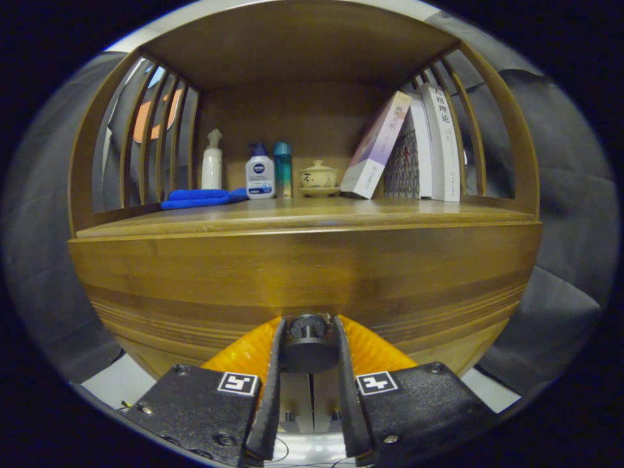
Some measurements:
> Is the teal can at pixel 283,168 more remote from the camera than the folded blue cloth at pixel 202,197? Yes or no?
yes
> Estimate how far from the lens the lidded ceramic cup at pixel 318,179 is.
~16.2 inches
> Given 8 inches, is pixel 278,275 nearer the camera than that? Yes or no?
yes
> Is it pixel 412,103 or the white spray bottle at pixel 212,162 that's farther from the camera?
the white spray bottle at pixel 212,162
> In three-dimensional space, how far apart are the lidded ceramic cup at pixel 318,179 and the teal can at pixel 283,168?
~3.9 inches
